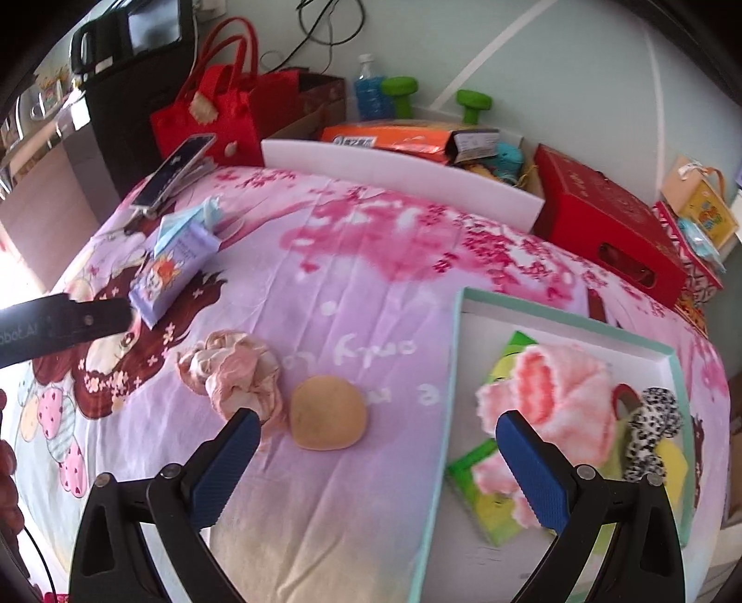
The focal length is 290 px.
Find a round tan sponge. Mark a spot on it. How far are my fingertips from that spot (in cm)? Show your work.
Where the fingertips would meet: at (378, 406), depth ≈ 12.9 cm
Round tan sponge: at (328, 413), depth ≈ 16.9 cm
Ahead = object depth - fingertip depth = 16.9 - 12.9 = 4.0 cm
Right of the fingertips ≈ -3.0 cm
Down from the fingertips ≈ 1.7 cm
Distance = sqrt(ahead^2 + right^2 + down^2) = sqrt(4.0^2 + (-3.0)^2 + 1.7^2) = 5.3 cm
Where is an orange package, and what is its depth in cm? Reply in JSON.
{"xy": [394, 139], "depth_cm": 32.2}
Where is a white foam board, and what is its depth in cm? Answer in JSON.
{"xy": [399, 171], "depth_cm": 33.0}
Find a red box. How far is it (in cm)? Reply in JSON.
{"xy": [603, 222], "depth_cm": 31.2}
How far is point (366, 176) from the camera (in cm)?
34.9
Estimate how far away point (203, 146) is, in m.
0.316
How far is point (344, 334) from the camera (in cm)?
21.9
